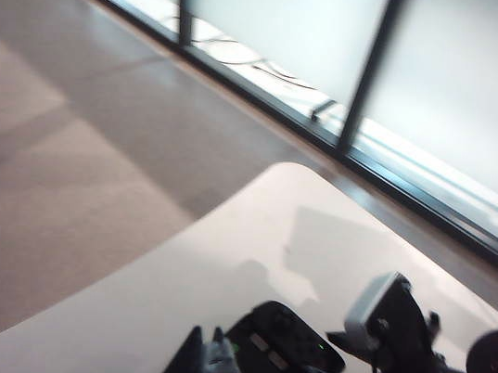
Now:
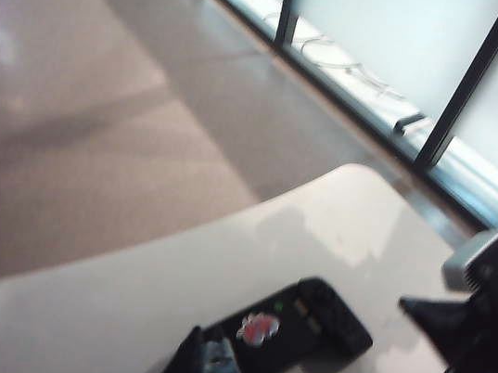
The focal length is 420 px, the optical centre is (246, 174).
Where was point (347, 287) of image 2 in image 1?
[303, 301]
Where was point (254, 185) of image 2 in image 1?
[181, 198]
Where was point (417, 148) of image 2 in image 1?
[333, 134]
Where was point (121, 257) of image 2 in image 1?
[33, 329]
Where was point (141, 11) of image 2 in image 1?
[22, 28]
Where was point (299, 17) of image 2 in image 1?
[196, 17]
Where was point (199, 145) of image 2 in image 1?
[113, 165]
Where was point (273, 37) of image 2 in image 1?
[175, 40]
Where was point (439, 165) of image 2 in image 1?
[355, 147]
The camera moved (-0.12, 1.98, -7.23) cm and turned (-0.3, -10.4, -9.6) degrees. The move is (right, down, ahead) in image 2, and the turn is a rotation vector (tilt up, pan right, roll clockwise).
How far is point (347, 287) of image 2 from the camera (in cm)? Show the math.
In image 1: (303, 301)
Lens distortion: small
Without the rotation = (303, 301) rotated by (0.3, 10.4, 9.6) degrees = (360, 318)
Parallax in y = 318 - 287 = 31 px
Pixels from centre = 318 - 174 = 144 px
Depth = (focal length * move down - pixels from centre * move ahead) / parallax = (420 * 1.98 - 144 * (-7.23)) / 31 = (831.6 - (-1041.12)) / 31 = 1872.72 / 31 = 60.4 cm
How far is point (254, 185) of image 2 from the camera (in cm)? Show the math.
In image 1: (181, 198)
Lens distortion: small
Without the rotation = (181, 198) rotated by (0.3, 10.4, 9.6) degrees = (255, 191)
Parallax in y = 191 - 185 = 6 px, too small to triangulate
Depth ~ 158.3 cm
